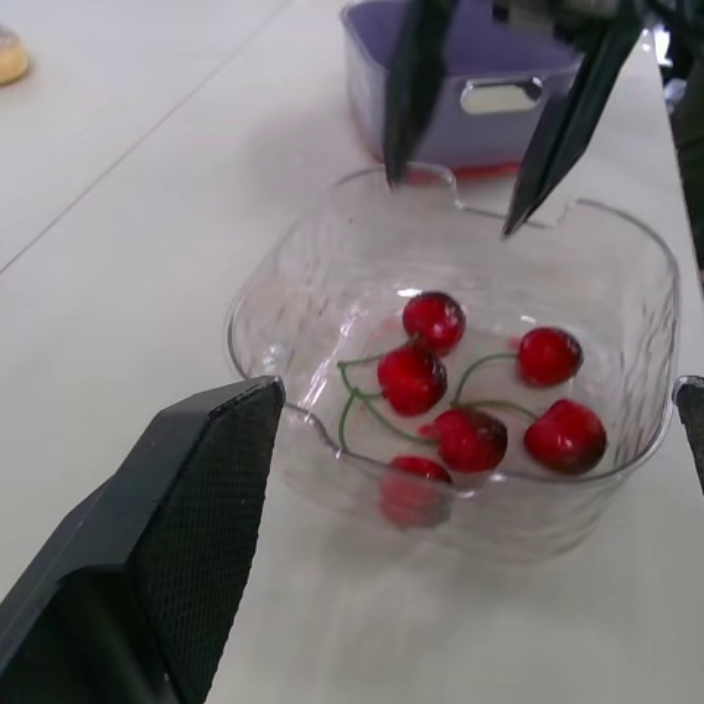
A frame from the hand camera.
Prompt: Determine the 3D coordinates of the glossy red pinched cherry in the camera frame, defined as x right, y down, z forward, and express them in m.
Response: (0.055, 0.035, 0.234)

